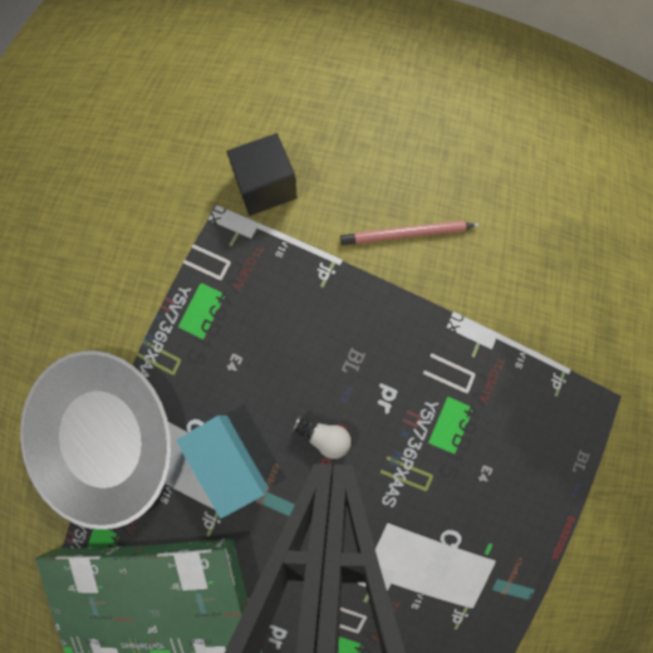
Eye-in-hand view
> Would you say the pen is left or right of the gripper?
Right.
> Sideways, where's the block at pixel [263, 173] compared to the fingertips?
Left: 8.5 cm.
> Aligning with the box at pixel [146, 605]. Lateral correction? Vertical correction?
Left: 17.9 cm / down: 26.7 cm.
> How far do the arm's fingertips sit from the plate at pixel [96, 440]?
34.7 cm.
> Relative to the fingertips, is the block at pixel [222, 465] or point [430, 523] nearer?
The block at pixel [222, 465].
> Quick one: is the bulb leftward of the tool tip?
Yes.
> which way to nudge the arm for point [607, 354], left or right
Right.
